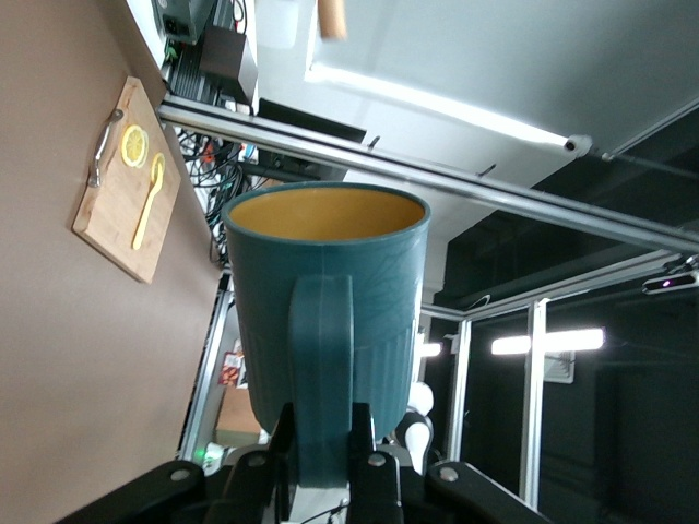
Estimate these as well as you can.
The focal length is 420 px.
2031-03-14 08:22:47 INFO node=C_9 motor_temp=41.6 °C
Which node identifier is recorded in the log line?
C_9
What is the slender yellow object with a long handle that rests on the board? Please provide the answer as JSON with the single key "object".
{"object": "spoon"}
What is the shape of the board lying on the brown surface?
Roughly rectangular
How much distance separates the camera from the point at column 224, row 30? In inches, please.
29 in.
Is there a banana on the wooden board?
No
